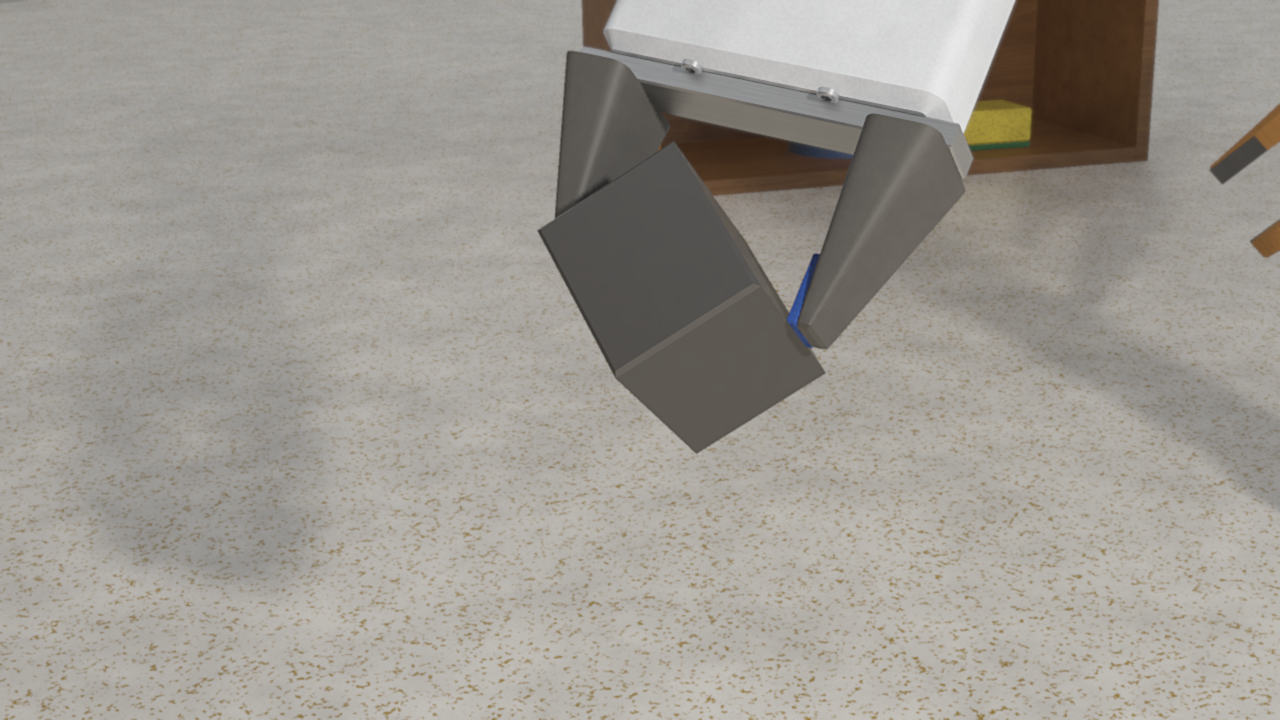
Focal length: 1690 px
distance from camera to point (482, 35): 297.5 cm
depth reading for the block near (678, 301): 34.4 cm
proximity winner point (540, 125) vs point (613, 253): Point (613, 253)
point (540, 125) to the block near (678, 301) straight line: 168.3 cm
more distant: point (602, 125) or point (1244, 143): Point (1244, 143)
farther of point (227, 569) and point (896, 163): Point (227, 569)
